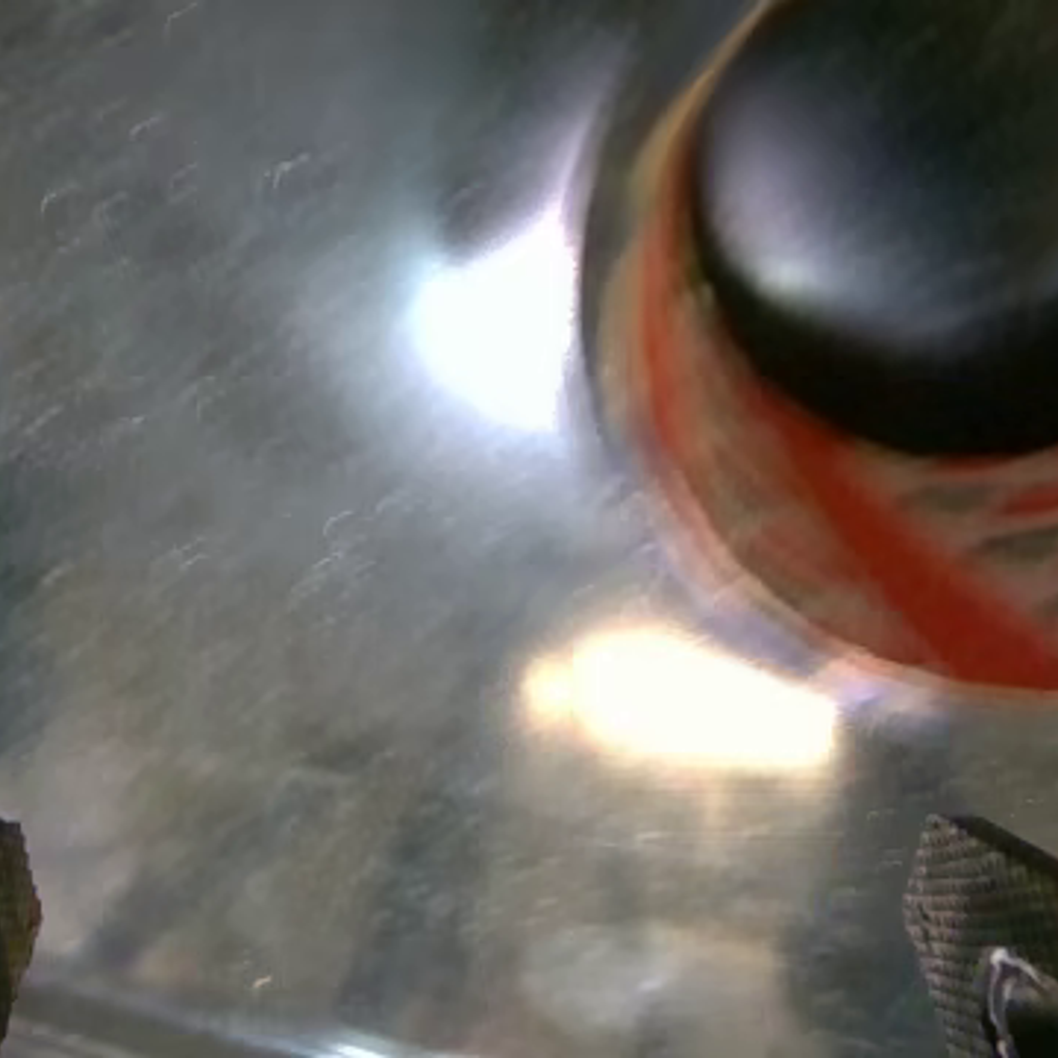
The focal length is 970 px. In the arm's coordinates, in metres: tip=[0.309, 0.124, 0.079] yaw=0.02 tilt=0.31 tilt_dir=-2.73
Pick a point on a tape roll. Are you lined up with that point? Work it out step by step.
Tape roll: pixel (921, 559)
Where the gripper would land: (616, 466)
Error right in the picture ≈ 0.043 m
Error up in the picture ≈ 0.012 m, ignoring height (the point only appears below the landing spot because of the viewpoint)
Picture right, in the arm's axes = (cos(yaw), sin(yaw)) = (cos(0.02), sin(0.02)) = (1.000, 0.020)
Picture up, in the arm's axes = (-sin(yaw), cos(yaw)) = (-0.020, 1.000)
Move = error right × picture right + error up × picture up = 0.043 × (1.000, 0.020) + 0.012 × (-0.020, 1.000) = (0.043, 0.013) m
Goal = tip + move = (0.309, 0.124) + (0.043, 0.013) = (0.352, 0.137) m
Length of the move = √(0.043² + 0.013²) = 0.045 m
Lined up (within 0.02 m)? 0.045 ≥ 0.02, so no
